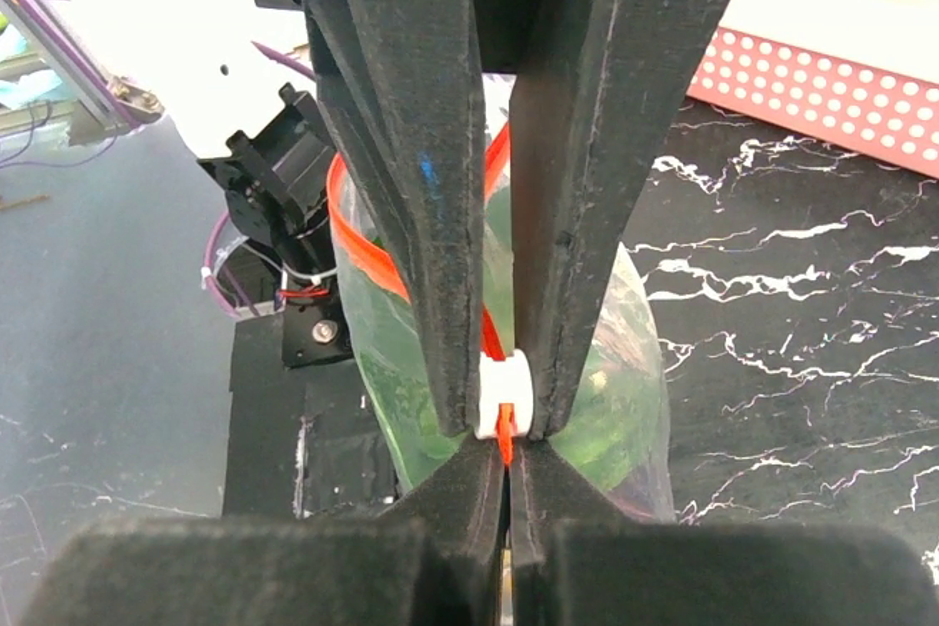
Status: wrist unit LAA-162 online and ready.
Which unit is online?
LAA-162
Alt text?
Gripper pinching a white slider on a clear bag
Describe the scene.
Black gripper fingers hold a small white piece on the orange strip of a clear bag with something green inside. The bag is over a black surface with white marble-like veins, with a pink polka-dot strip at the upper right. On the left are a plain grey surface and some black and white equipment with purple wiring.
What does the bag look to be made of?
It looks like clear, flexible plastic.
